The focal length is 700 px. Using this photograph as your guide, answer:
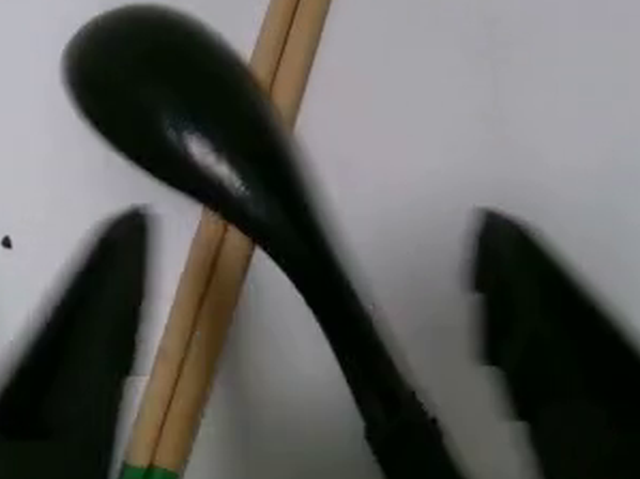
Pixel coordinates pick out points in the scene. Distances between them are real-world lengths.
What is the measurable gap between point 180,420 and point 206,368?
1.3 cm

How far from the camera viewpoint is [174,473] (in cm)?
16.2

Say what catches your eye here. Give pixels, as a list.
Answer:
- black spoon (227, 150)

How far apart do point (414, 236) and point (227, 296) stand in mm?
45

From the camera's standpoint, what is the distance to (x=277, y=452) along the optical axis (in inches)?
6.40

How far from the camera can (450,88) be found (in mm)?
164

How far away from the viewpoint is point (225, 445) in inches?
6.44

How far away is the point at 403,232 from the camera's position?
0.16 metres

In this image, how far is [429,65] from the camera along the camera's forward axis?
164 millimetres

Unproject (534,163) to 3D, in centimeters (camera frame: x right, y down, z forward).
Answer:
(4.8, -1.7, 16.2)

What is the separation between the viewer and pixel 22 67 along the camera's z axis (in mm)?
163

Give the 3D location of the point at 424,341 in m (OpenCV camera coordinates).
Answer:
(0.023, 0.023, 0.162)

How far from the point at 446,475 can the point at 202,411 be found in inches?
2.29

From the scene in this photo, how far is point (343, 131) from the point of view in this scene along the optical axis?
165mm

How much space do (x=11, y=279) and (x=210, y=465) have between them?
6.5 cm
